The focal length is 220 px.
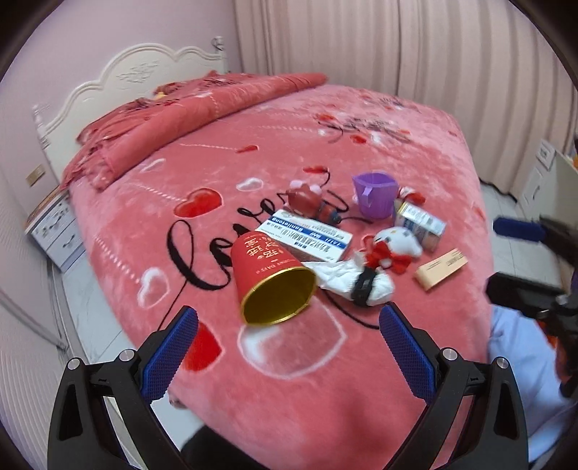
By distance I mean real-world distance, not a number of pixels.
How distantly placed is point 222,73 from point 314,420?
102.01 inches

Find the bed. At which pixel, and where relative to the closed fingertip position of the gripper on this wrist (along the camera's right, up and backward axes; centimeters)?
(325, 380), offset (3.4, -8.1, -3.9)

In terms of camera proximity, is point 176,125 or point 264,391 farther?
point 176,125

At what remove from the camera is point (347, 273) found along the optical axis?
208mm

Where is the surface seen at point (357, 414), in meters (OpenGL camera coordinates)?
(0.060, -0.141, -0.144)

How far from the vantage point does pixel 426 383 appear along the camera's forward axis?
57mm

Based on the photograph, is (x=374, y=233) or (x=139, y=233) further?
(x=139, y=233)

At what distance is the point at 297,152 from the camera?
47.7 centimetres

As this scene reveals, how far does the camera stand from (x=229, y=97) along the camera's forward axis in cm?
77.0

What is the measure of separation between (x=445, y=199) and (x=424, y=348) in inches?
15.09

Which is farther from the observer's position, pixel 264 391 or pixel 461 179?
pixel 461 179

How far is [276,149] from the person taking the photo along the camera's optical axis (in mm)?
496

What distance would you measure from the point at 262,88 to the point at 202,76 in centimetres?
127.6

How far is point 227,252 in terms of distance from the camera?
28.1cm

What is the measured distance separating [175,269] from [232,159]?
1.029 feet

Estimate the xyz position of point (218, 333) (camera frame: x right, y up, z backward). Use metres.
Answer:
(-0.070, -0.086, -0.208)

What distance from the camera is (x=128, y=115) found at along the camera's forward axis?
2.476 feet

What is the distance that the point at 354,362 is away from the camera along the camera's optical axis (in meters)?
0.177
